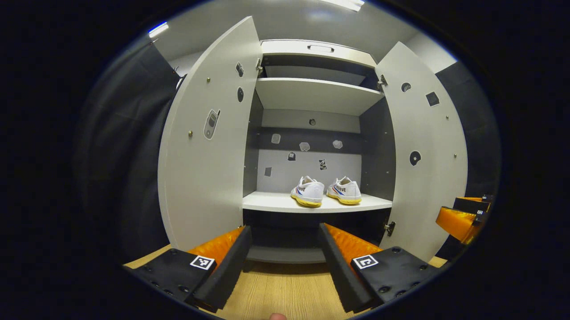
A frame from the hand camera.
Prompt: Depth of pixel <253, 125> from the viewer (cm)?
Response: Around 50.2 cm.

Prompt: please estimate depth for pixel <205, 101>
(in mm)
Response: Around 166 mm.

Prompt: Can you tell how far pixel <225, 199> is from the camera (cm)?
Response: Around 26.3 cm.

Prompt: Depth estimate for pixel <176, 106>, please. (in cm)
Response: Around 11.2 cm.

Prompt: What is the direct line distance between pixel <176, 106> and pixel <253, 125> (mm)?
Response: Around 399 mm.

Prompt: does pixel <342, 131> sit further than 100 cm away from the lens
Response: No.

